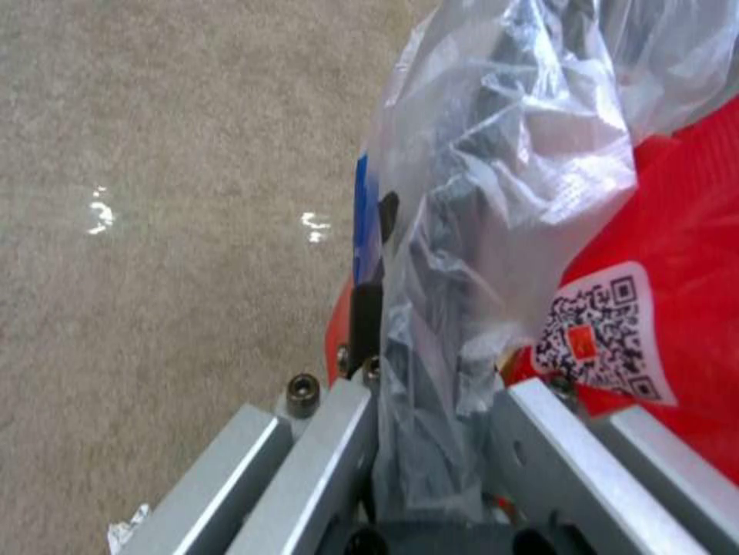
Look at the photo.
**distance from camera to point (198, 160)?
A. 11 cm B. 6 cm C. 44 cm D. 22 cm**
C. 44 cm

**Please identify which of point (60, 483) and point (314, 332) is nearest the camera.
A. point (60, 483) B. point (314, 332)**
A. point (60, 483)

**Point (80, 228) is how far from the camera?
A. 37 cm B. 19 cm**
A. 37 cm

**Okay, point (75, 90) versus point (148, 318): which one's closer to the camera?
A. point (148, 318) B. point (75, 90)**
A. point (148, 318)

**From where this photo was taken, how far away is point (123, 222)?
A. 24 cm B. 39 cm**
B. 39 cm

